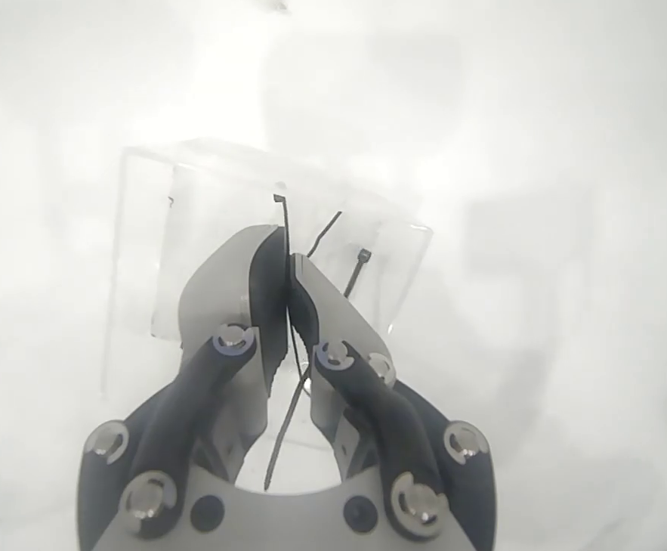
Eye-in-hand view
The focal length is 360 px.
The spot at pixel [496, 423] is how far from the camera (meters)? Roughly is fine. 0.20 meters
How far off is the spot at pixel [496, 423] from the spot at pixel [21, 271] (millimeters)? 249 millimeters
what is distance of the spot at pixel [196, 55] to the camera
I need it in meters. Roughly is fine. 0.13 meters
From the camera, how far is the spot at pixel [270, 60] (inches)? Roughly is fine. 5 inches
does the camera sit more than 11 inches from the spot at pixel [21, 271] no
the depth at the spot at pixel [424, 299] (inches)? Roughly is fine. 7 inches
